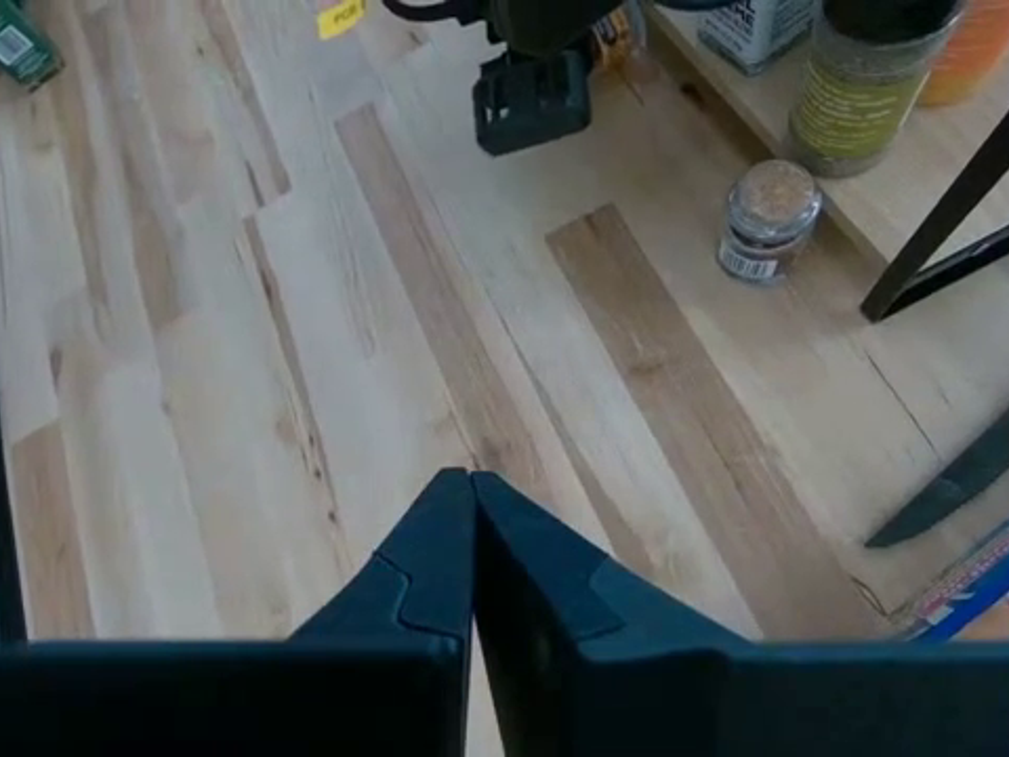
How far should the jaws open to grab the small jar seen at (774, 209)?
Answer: 38 mm
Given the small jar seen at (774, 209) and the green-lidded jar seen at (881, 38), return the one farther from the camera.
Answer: the small jar
